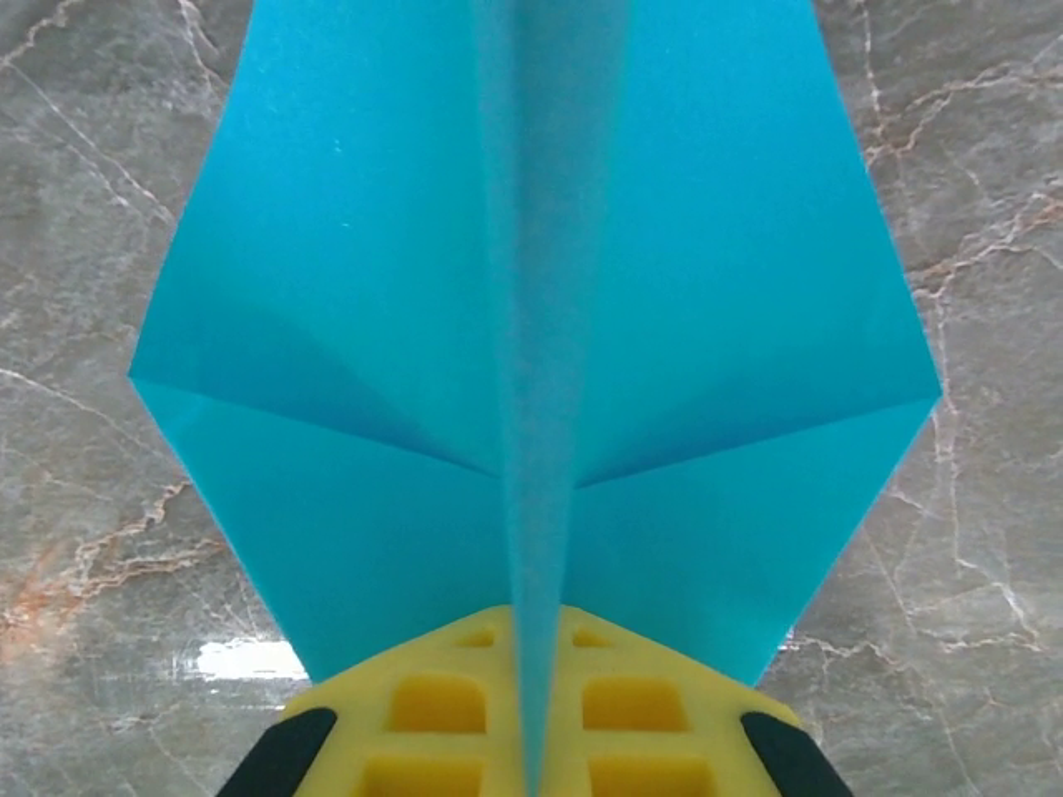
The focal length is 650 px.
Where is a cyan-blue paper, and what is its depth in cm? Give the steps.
Location: (533, 319)
Edges: (140, 391), (937, 391)
Size in pixels = 937 - 140 = 797 px
Physical size ≈ 10.6 cm
Depth = focal length · physical size / size in pixels = 650 · 10.6 / 797 = 8.6 cm
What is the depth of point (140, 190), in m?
0.078
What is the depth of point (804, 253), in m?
0.081
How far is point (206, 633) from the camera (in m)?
0.094
